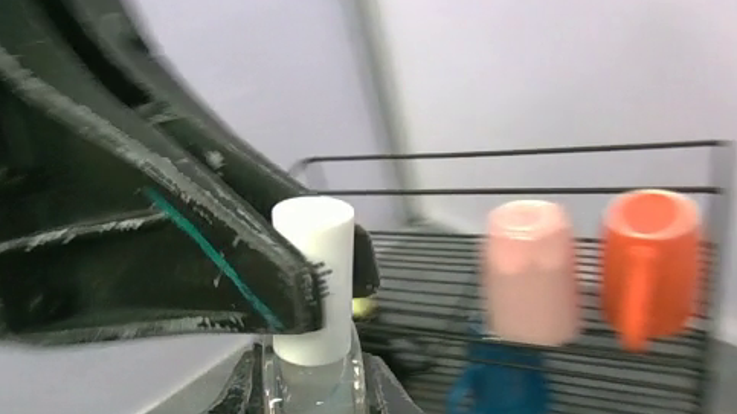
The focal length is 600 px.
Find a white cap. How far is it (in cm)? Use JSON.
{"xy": [315, 223], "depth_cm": 10.7}
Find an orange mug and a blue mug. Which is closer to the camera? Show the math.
Orange mug: at (653, 225), depth ≈ 43.9 cm
Blue mug: at (510, 393), depth ≈ 58.8 cm
Depths: 43.9 < 58.8
Closer to the camera: orange mug
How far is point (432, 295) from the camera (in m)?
0.823
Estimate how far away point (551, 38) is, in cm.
64.3
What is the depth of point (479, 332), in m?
0.553
